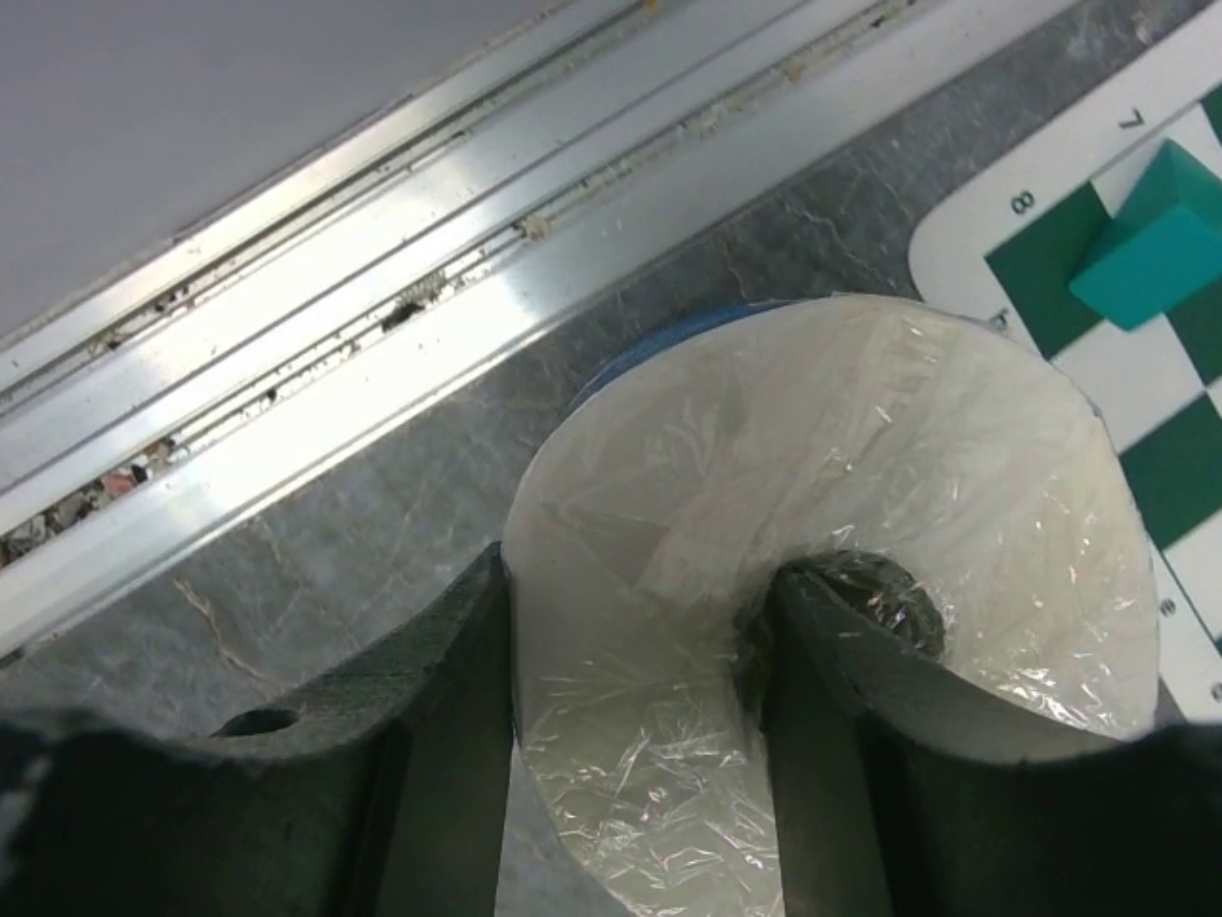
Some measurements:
<question>Before the grasp: does the small teal block @ (1167, 249) fit within a 5 cm grip aperture? Answer yes or no.</question>
<answer>Yes.</answer>
